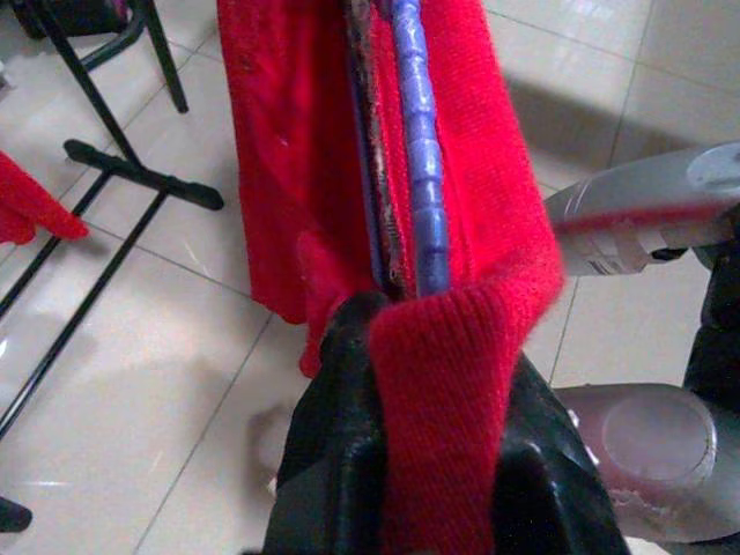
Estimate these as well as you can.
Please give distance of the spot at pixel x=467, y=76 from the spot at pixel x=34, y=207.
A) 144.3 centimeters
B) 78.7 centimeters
B
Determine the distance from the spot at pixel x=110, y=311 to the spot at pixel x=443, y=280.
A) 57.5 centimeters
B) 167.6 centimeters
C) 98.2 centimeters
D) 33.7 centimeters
C
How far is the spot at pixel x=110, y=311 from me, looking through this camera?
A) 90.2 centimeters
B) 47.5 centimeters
A
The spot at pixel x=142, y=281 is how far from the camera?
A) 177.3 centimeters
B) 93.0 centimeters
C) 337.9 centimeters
B
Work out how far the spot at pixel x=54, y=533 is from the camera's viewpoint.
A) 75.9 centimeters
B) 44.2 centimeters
A
